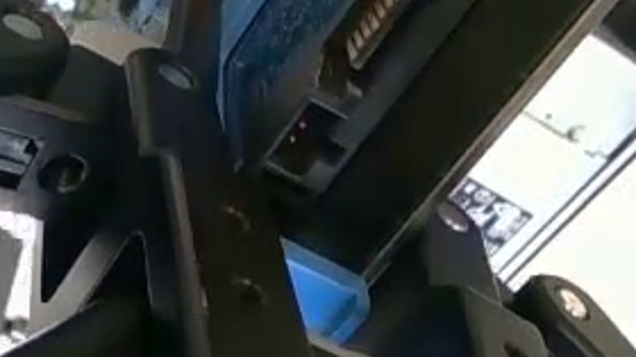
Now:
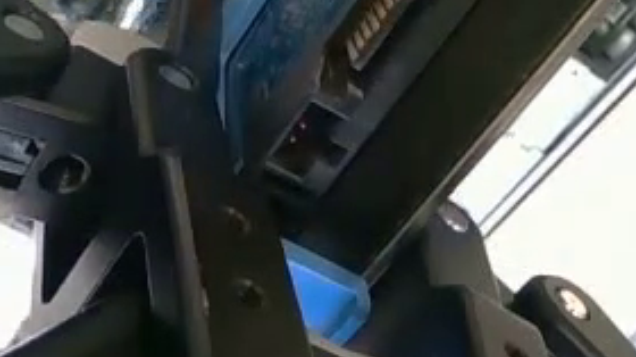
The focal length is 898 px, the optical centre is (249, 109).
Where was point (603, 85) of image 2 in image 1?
out of view
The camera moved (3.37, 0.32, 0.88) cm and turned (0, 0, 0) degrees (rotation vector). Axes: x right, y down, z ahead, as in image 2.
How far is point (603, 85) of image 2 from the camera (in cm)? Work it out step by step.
Same point in image 1: out of view, so can't triangulate
Depth by eye ≈ 39.7 cm
